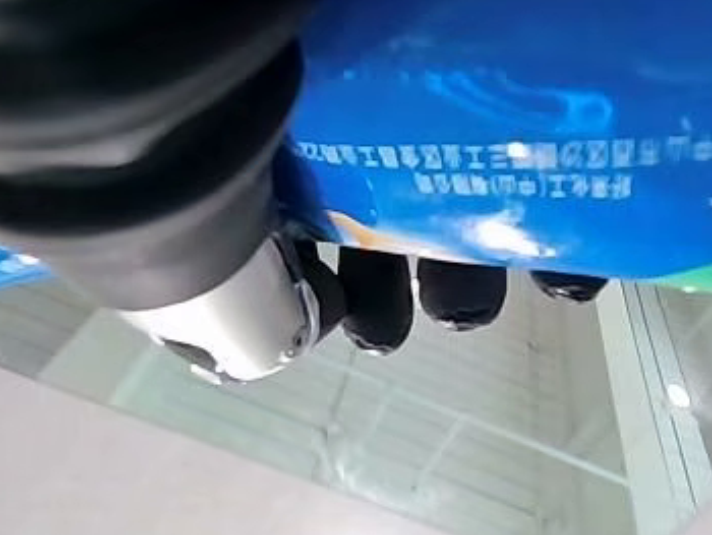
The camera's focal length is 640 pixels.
Can you estimate how far pixel 96,177 is from pixel 599,173?
[a] 61mm
[b] 125mm
[a] 61mm

Estimate how far from the lens pixel 534,102 is.
[a] 40mm
[b] 28mm
[c] 80mm
[d] 56mm
[c] 80mm

At what distance from the camera does pixel 141,206 appear?
[a] 108mm
[b] 73mm
[c] 159mm
[b] 73mm

distance camera pixel 285,29
[a] 71mm
[b] 46mm
[a] 71mm

Range to pixel 23,177?
[a] 42mm
[b] 71mm
[b] 71mm

Determine whether pixel 139,188 is positioned at a distance of less than 40mm from the camera.
[a] No
[b] Yes
[a] No

How far off is pixel 599,173 from whoever took this picture?
[a] 82mm
[b] 50mm
[c] 219mm
[d] 134mm
[a] 82mm

